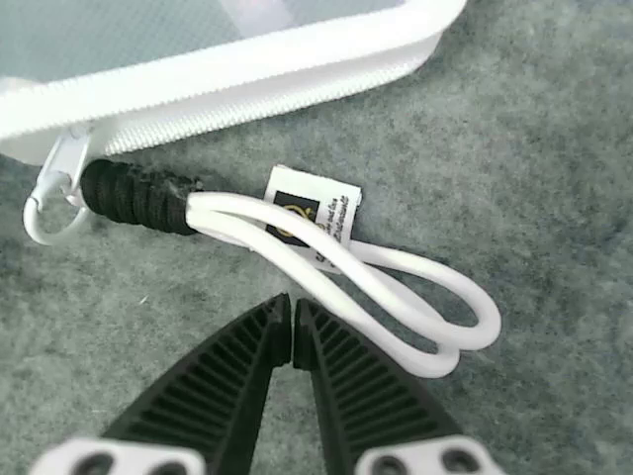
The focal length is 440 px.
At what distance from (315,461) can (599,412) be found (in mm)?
90

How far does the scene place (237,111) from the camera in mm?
136

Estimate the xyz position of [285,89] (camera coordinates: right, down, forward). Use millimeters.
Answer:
(-12, -45, 134)

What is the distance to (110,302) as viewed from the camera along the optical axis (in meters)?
0.14

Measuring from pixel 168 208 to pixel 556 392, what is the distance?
5.21 inches

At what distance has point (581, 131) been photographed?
149mm

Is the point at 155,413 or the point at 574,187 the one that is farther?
the point at 574,187

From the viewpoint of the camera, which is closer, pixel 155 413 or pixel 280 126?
pixel 155 413

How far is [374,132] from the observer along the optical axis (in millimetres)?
150

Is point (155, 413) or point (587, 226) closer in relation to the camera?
point (155, 413)

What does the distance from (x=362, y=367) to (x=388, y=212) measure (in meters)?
0.06

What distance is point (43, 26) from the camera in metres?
0.15

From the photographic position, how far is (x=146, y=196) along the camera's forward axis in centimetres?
13.3

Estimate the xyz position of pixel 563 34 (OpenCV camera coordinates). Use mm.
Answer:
(81, -69, 152)

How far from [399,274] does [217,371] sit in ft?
0.22

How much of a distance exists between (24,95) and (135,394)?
0.09 meters

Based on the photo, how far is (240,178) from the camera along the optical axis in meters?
0.15

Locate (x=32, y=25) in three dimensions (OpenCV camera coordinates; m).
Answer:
(-0.103, -0.075, 0.155)

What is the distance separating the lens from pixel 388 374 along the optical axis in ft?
0.33

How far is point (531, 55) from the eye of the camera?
15.2 centimetres
